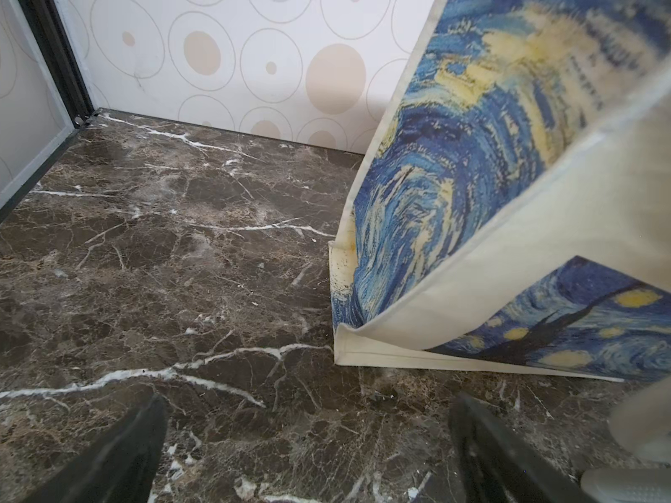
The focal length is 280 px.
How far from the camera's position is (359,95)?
1.687 feet

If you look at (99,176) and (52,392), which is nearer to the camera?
(52,392)

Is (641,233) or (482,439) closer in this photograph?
(482,439)

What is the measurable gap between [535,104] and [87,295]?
0.372 metres

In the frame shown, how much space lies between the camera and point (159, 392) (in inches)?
9.02

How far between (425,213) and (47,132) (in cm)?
58.3

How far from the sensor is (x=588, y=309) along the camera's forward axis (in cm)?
18.6

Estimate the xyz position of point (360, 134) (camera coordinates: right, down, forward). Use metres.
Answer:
(0.045, -0.218, 0.567)

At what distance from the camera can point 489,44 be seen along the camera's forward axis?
0.156m

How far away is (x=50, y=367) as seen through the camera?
0.216 metres

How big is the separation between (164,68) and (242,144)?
170 mm

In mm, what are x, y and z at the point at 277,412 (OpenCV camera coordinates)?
(-53, 135, 248)

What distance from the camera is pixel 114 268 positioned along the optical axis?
28.2 cm

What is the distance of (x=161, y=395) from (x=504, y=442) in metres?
0.256

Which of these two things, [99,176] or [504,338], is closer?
[504,338]

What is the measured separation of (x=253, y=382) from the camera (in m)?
0.257

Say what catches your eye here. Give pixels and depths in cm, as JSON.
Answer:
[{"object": "bag", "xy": [604, 195], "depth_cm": 12.4}]

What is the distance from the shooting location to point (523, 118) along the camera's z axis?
13.6 centimetres
